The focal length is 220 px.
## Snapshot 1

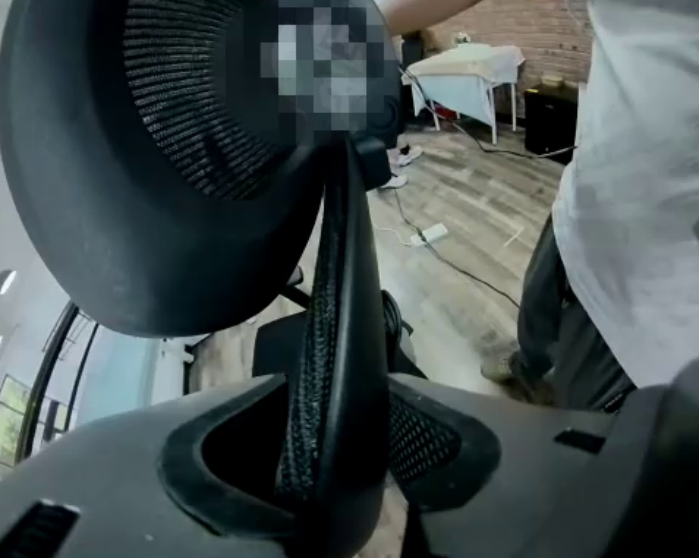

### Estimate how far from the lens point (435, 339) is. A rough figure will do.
111 centimetres

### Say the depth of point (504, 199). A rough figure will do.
141 centimetres

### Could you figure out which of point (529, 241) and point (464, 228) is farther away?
Point (464, 228)

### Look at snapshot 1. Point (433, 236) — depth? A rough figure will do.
145 centimetres

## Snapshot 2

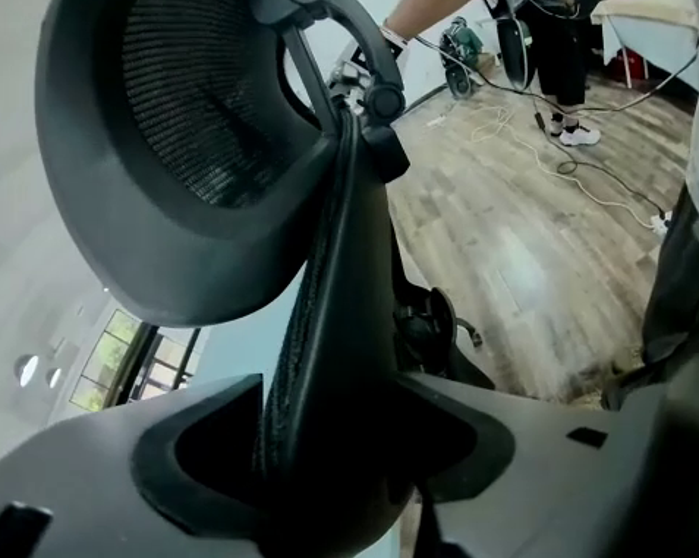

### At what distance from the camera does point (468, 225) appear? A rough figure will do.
139 centimetres

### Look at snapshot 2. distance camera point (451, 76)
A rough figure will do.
239 centimetres

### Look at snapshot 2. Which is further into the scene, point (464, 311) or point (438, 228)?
Point (438, 228)

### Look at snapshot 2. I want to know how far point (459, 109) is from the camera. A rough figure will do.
237 centimetres

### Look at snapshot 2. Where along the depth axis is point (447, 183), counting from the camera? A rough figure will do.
174 centimetres

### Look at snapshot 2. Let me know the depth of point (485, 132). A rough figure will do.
179 centimetres

